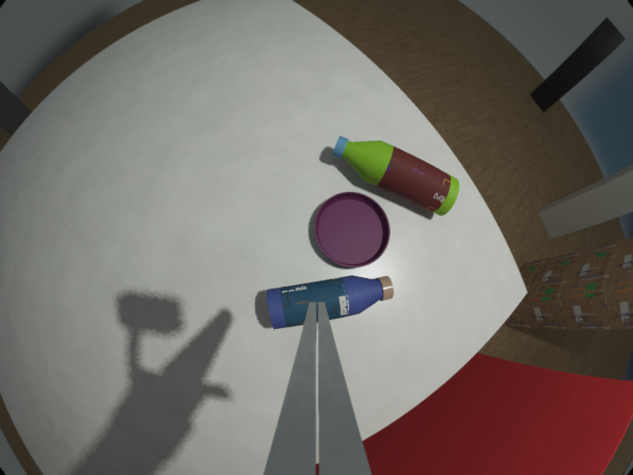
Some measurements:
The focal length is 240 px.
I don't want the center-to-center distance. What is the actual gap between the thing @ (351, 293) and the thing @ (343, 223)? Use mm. 11 mm.
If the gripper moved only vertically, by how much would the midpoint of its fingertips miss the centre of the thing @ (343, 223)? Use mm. 109 mm.
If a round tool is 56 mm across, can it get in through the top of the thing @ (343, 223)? Yes.
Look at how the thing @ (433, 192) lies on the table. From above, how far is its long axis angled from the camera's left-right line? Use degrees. 21 deg.
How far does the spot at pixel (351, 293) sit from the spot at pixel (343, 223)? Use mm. 101 mm.
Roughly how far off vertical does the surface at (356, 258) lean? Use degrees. 89 deg.
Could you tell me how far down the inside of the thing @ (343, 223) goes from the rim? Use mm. 13 mm.
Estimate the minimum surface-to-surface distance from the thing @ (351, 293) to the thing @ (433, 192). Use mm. 110 mm.
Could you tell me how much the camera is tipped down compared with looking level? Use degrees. 77 deg.
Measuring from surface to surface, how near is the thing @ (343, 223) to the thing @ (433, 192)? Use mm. 19 mm.
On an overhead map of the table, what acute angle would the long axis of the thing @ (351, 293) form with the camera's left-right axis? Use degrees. 10 deg.
